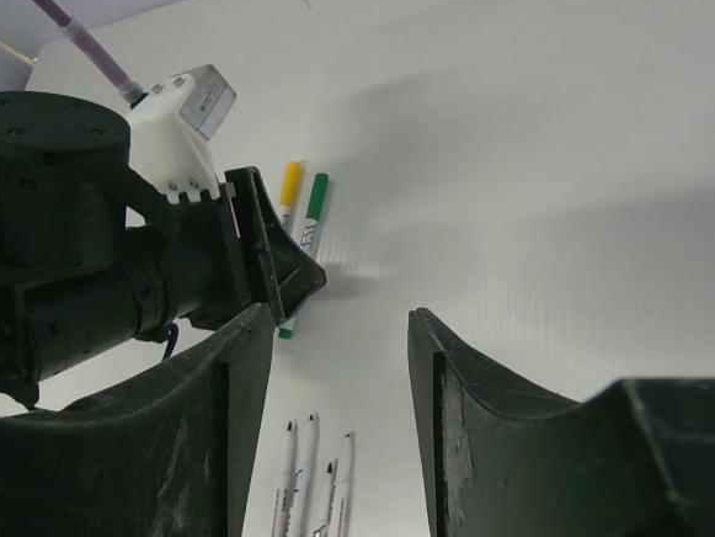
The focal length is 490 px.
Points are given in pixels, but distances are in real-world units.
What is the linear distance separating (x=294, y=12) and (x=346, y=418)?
41.1cm

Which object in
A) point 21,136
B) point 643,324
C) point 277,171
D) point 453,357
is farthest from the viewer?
point 277,171

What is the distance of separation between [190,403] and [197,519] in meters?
0.022

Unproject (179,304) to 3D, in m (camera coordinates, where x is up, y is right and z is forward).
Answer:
(-0.020, -0.096, 0.262)

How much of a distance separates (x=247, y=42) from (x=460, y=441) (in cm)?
53.1

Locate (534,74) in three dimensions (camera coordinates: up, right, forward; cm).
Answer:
(14.8, 13.6, 36.4)

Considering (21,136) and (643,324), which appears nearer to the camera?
(21,136)

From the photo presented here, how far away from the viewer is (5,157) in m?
0.165

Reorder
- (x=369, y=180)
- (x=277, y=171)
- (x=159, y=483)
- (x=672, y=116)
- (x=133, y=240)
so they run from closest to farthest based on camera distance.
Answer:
(x=159, y=483)
(x=133, y=240)
(x=672, y=116)
(x=369, y=180)
(x=277, y=171)

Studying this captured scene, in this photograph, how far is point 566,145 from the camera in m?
0.337

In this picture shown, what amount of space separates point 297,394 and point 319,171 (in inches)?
7.41

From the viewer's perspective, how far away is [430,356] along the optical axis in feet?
0.366

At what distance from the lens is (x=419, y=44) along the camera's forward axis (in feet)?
1.377

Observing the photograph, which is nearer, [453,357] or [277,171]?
[453,357]

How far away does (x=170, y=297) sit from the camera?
25.5 centimetres

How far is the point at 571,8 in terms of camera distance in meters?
0.369

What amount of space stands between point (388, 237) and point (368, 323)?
6.8 cm

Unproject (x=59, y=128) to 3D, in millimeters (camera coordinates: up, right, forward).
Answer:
(53, -113, 181)

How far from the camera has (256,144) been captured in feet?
1.524

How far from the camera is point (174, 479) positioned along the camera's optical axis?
0.239ft

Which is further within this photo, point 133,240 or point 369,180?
point 369,180

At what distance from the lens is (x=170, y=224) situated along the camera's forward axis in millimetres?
238
